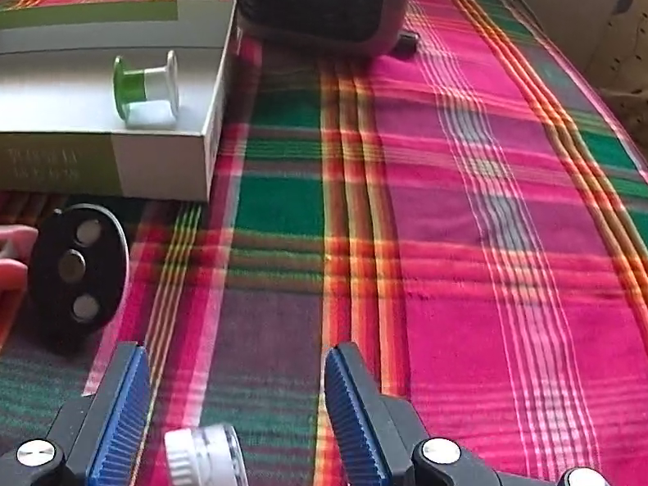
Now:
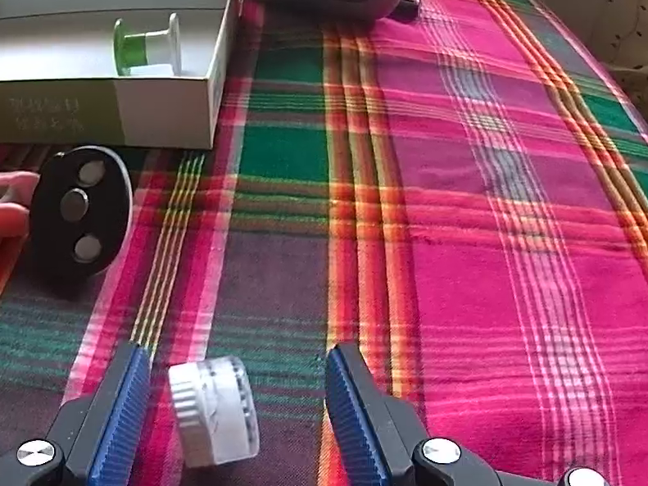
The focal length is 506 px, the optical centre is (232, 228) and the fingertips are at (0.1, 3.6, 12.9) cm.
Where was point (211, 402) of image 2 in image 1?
[205, 469]
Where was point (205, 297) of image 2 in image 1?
[200, 356]
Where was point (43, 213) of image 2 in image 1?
[41, 272]
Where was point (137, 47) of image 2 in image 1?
[136, 85]
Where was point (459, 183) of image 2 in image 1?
[454, 235]
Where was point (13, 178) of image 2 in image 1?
[11, 232]
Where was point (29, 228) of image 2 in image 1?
[28, 283]
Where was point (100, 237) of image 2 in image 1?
[97, 296]
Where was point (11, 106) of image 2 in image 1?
[8, 156]
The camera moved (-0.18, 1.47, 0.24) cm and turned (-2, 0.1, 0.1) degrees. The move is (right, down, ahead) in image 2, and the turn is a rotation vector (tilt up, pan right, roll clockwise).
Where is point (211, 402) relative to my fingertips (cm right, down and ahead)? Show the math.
In image 1: (205, 469)
Lens distortion: too large to triangulate
Depth by eye ≈ 11.2 cm
Right of the camera ≈ -0.5 cm
Down from the camera ≈ 4.0 cm
From the fingertips = (right, down, depth) - fingertips = (-0.5, 4.0, 11.2) - (0.1, 3.6, 12.9) = (-0.6, 0.4, -1.7) cm
Between the fingers? yes
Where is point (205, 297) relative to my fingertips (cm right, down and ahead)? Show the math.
In image 1: (200, 356)
Lens distortion: too large to triangulate
Depth by eye ≈ 16.3 cm
Right of the camera = (x - centre x) × depth / focal length = (205 - 232) × 16.3 / 506 = -0.9 cm
Down from the camera = (y - centre y) × depth / focal length = (297 - 228) × 16.3 / 506 = 2.2 cm
From the fingertips = (right, down, depth) - fingertips = (-0.9, 2.2, 16.3) - (0.1, 3.6, 12.9) = (-1.0, -1.4, 3.4) cm
Between the fingers? no
